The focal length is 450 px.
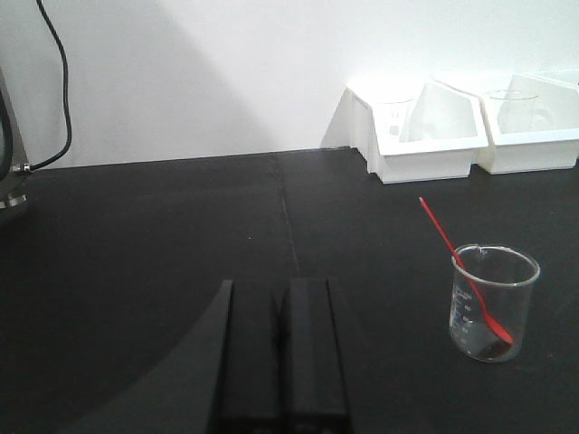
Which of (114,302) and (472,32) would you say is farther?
(472,32)

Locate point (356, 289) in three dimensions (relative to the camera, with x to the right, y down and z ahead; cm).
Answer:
(7.3, 8.8, 42.4)

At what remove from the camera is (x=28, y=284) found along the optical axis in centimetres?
46.7

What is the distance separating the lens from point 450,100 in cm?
69.8

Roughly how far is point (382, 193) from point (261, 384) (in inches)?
22.43

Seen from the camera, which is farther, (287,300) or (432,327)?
(432,327)

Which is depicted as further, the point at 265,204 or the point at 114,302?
the point at 265,204

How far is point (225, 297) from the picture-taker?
10.6cm

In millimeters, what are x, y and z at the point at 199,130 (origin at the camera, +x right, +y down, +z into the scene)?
(-145, -121, 811)

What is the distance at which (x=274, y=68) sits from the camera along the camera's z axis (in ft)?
2.558

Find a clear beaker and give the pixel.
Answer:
(495, 304)

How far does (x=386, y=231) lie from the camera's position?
52.7 cm

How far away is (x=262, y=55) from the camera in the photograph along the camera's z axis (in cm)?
76.9

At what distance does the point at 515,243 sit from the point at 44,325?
0.477 meters

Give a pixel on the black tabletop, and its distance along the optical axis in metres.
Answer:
(163,234), 0.552 metres

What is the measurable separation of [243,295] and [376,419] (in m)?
0.046

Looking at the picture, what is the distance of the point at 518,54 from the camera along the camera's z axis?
0.807m

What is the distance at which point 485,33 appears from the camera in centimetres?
78.6

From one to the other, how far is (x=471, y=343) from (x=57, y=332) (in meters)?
0.341
